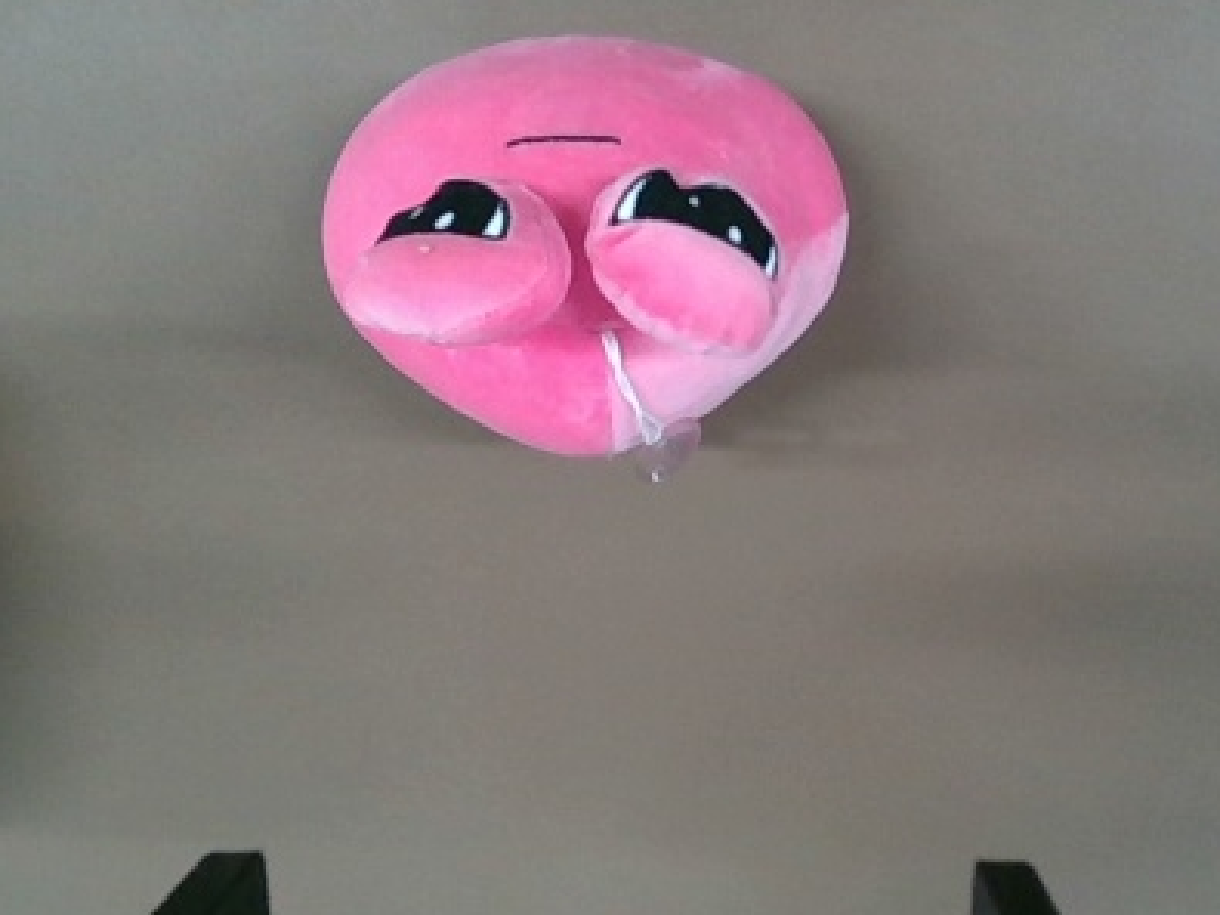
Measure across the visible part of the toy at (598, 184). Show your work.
Real span ≈ 14.2 cm
Edges: (514, 437), (645, 44)
Apparent span = √((645 - 514)² + (437 - 44)²) = 414 px
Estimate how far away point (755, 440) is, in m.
0.53
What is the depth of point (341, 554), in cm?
54.9
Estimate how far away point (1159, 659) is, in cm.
55.3
